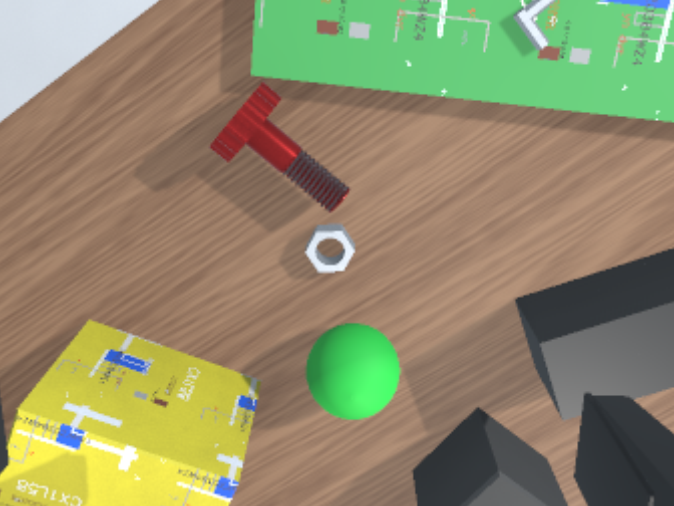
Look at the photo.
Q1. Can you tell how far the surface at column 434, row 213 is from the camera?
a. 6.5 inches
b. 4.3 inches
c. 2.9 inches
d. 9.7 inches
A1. d.

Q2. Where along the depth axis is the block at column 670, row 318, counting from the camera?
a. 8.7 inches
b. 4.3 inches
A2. a.

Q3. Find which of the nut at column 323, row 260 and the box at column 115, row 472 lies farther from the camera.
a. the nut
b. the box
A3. a.

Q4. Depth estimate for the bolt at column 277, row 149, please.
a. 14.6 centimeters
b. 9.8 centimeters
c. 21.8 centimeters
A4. c.

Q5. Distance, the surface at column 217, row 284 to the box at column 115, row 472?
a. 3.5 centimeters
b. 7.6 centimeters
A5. b.

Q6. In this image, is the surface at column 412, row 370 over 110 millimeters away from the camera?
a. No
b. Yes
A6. b.

